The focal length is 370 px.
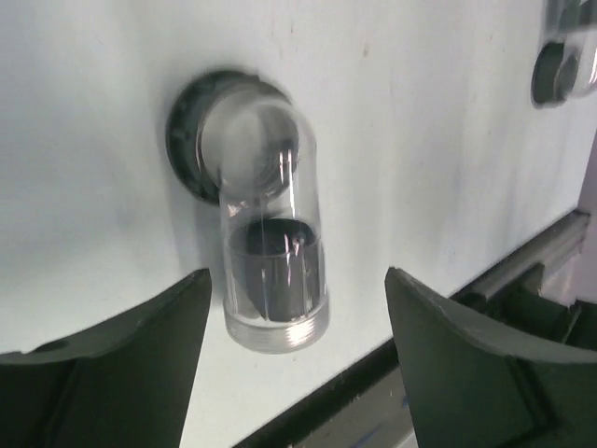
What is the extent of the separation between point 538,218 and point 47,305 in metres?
0.57

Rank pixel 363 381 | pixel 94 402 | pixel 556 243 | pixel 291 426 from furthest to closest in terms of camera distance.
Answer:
1. pixel 556 243
2. pixel 363 381
3. pixel 291 426
4. pixel 94 402

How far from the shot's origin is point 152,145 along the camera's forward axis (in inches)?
6.36

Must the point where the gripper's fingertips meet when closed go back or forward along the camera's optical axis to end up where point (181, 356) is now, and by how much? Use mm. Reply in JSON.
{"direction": "back", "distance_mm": 35}

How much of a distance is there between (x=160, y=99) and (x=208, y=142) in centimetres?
2.7

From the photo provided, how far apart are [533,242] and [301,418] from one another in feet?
1.40

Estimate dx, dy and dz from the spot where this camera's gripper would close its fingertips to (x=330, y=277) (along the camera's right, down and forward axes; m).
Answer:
(0.023, 0.019, 0.114)

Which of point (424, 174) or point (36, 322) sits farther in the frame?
point (424, 174)

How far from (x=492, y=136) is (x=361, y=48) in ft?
0.69

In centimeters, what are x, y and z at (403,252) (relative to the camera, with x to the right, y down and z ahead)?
(8.8, 2.2, 31.6)

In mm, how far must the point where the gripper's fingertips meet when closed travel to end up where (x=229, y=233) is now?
40

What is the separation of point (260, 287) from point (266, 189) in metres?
0.04

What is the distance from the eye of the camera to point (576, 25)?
13.77 inches

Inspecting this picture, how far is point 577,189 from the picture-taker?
600mm

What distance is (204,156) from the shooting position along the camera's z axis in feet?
0.54

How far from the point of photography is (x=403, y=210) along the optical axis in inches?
11.73

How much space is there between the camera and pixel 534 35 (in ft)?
1.17

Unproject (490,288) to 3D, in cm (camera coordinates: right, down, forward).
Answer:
(23.8, 7.8, 45.7)

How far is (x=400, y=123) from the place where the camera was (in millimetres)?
266

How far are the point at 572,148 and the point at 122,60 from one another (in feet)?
1.97

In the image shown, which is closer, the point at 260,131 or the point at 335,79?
the point at 260,131

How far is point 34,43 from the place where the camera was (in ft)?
0.42

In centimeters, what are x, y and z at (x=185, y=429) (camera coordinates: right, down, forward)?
(-7.0, 12.2, 21.7)

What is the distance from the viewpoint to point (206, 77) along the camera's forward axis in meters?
0.17

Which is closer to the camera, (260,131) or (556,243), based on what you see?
(260,131)

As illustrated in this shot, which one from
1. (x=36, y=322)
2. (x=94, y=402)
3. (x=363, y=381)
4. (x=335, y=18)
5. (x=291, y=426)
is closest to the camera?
(x=94, y=402)

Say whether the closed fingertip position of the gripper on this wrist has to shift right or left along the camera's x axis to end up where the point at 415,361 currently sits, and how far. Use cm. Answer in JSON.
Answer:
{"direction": "right", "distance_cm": 3.6}
